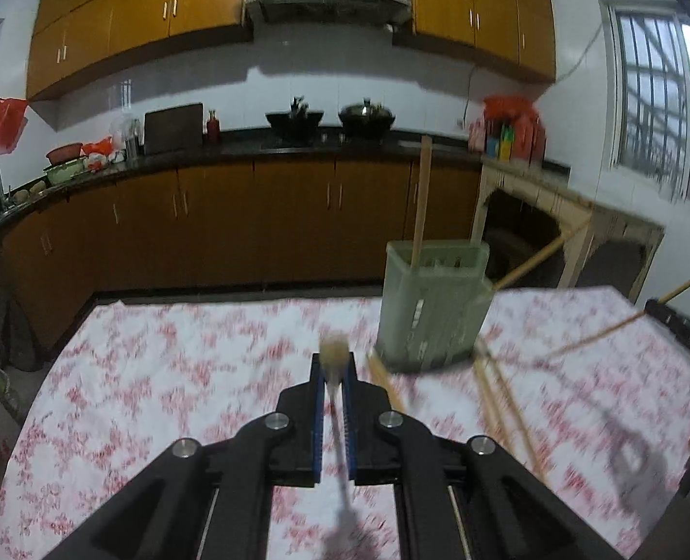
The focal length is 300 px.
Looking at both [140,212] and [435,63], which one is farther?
[435,63]

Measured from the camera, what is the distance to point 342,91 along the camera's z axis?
1.614 meters

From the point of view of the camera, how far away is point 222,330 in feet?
1.281

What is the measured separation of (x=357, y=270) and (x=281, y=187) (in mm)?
610

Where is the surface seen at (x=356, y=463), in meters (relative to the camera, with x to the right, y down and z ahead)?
(0.003, 0.047, 0.067)

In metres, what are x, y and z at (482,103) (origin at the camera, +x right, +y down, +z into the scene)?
(1.021, -1.298, 1.746)

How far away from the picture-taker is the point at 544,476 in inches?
8.24

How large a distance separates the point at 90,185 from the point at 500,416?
6.053 ft

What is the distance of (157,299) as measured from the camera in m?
1.471

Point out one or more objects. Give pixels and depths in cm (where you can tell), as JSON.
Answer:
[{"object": "gap before brown kitchen cabinets", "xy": [236, 226], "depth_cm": 138.6}, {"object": "pale green perforated utensil holder", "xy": [430, 307], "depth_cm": 29.7}, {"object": "wooden chopstick", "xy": [334, 349]}]

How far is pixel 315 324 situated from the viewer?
41.7 cm

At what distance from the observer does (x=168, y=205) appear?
125.3 centimetres

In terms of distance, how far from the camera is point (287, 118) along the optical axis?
4.329 ft

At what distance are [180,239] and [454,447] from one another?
1.576 m

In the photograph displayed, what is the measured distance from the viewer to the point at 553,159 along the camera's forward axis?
1.609 meters

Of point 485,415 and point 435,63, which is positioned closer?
point 485,415

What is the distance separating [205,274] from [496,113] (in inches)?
84.53

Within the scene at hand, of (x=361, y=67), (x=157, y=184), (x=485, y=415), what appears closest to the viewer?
(x=485, y=415)
